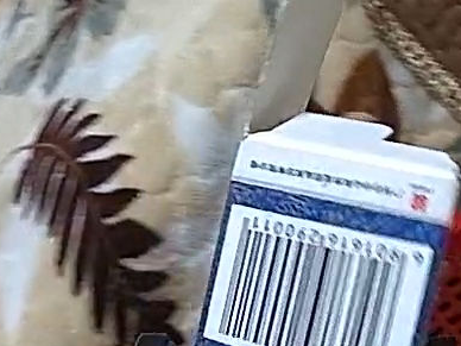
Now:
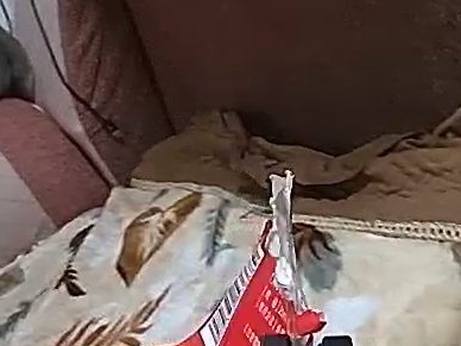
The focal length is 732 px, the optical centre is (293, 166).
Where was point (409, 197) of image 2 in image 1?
out of view
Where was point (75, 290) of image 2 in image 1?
out of view
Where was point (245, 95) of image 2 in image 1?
out of view
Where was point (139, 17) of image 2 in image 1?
out of view
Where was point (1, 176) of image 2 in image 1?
out of view
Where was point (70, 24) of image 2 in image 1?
out of view
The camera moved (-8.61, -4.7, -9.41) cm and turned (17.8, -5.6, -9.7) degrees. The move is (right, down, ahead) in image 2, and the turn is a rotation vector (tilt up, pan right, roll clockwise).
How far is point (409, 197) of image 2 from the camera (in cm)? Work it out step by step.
Same point in image 1: out of view, so can't triangulate
Depth by eye ≈ 56.1 cm
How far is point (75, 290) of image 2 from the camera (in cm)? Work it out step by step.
Same point in image 1: out of view, so can't triangulate
Depth by eye ≈ 74.9 cm
